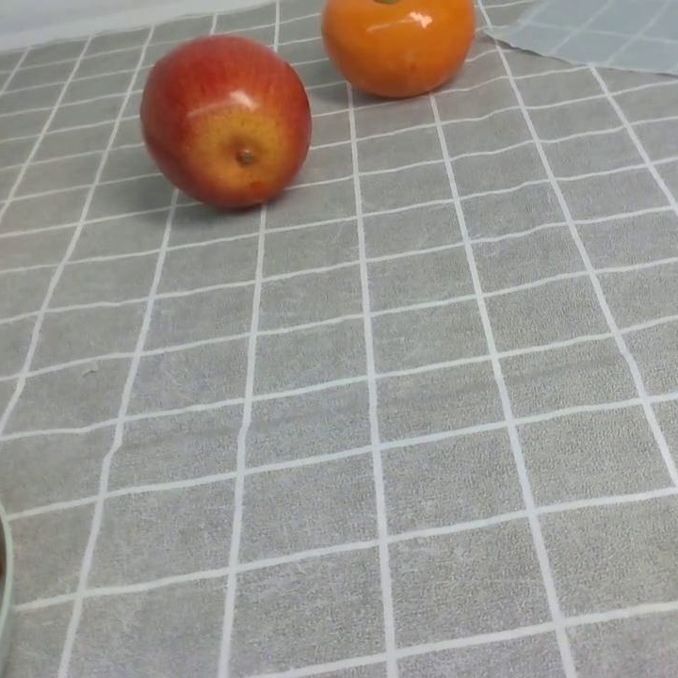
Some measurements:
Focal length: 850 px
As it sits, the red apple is 74 millimetres tall.
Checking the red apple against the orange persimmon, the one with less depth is the red apple.
